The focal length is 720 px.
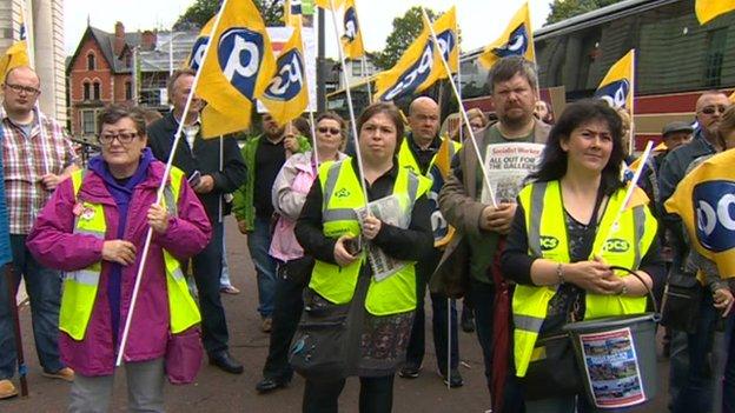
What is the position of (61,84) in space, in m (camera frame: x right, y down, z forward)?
(-11.85, -4.75, 27.81)

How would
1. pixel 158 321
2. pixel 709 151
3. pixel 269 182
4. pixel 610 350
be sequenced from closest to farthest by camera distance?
pixel 610 350, pixel 158 321, pixel 709 151, pixel 269 182

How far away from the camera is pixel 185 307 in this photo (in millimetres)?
3334

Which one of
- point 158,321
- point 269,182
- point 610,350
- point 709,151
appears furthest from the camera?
point 269,182

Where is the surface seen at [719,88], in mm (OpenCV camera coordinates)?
(4837, -1620, 9867)

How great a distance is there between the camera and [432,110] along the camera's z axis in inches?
213

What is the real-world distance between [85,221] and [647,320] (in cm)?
234

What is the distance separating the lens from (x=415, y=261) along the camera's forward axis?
3393 mm

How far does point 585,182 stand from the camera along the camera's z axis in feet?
9.68

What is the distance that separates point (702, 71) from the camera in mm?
10242

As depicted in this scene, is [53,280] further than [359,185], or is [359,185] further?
[53,280]

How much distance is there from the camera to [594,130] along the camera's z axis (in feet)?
9.42

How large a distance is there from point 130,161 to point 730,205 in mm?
2658

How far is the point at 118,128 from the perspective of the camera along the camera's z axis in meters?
3.24

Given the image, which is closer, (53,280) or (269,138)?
(53,280)

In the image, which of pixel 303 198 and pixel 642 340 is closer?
pixel 642 340

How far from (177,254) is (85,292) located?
1.40 ft

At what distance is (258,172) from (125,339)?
2.91 m

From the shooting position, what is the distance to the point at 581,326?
2586mm

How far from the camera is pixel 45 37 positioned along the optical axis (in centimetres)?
2492

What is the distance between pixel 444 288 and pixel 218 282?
6.93 feet

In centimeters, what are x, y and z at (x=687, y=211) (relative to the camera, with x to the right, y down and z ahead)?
(146, 2, 328)

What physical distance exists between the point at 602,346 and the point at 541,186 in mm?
722
